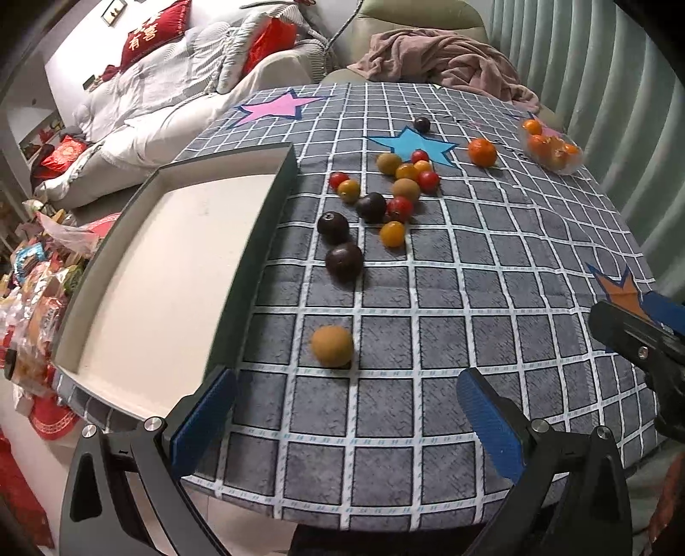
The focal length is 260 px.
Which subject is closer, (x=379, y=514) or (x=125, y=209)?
(x=379, y=514)

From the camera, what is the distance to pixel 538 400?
0.135 metres

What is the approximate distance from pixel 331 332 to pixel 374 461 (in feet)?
0.264

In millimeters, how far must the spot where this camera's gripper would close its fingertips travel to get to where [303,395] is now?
44

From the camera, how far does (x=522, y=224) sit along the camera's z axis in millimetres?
219

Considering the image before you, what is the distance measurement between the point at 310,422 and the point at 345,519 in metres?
0.064

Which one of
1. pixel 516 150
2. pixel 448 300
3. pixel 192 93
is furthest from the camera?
pixel 192 93

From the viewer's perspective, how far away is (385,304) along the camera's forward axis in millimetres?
182

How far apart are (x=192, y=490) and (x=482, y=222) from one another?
32.3cm

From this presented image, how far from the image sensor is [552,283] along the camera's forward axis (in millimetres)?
181

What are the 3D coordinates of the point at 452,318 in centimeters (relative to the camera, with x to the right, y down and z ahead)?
(7.4, 1.8, 17.3)

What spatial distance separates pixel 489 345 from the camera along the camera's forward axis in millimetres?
160

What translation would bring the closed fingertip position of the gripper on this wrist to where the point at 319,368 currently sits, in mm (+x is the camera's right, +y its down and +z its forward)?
(-16, 13, 31)

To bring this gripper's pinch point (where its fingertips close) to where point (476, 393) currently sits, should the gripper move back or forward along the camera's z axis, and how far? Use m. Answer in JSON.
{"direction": "back", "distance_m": 0.044}

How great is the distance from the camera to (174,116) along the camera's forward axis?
85.5 cm

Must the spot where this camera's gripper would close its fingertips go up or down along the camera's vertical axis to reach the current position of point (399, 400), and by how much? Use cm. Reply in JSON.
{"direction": "down", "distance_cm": 3.0}

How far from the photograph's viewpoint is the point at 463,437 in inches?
5.11

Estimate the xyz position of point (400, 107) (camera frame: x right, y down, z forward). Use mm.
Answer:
(101, -338, 390)

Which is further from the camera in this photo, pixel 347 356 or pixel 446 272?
pixel 446 272

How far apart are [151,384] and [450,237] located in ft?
0.891

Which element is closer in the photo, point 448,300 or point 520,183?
point 448,300

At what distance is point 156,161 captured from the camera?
0.995 meters

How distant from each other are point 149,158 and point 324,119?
48.73 inches

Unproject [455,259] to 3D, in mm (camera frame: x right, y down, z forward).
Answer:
(89, -27, 200)

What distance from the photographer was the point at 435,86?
1.544ft

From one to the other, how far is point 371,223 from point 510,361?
6.24 inches

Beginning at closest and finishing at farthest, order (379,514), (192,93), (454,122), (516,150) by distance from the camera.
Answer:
1. (379,514)
2. (516,150)
3. (454,122)
4. (192,93)
